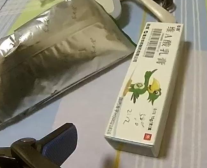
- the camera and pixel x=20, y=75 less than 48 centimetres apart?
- Yes
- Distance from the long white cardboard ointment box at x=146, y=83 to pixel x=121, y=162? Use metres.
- Approximately 0.07 metres
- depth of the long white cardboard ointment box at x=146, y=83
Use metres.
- Approximately 0.19 metres
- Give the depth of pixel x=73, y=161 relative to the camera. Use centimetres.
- Approximately 20 centimetres
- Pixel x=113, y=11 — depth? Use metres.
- Approximately 0.27 metres
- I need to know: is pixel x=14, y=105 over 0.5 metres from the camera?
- No
